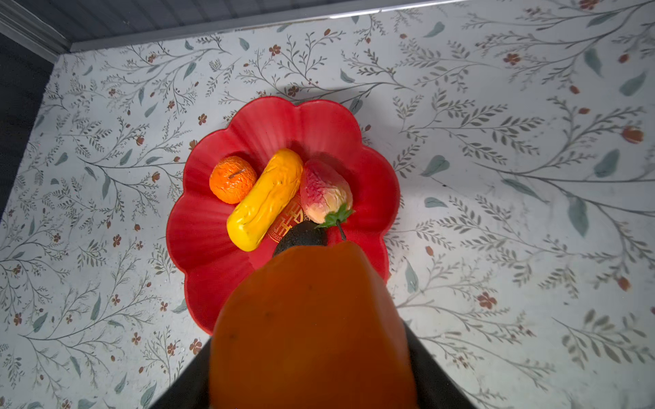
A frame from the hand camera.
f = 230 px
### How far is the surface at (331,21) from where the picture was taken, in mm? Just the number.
329

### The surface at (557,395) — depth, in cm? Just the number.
19.6

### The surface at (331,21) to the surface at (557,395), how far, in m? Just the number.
0.457

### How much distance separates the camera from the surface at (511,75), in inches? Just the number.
10.2

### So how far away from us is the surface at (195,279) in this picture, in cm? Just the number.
24.3

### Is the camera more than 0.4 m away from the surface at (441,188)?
No

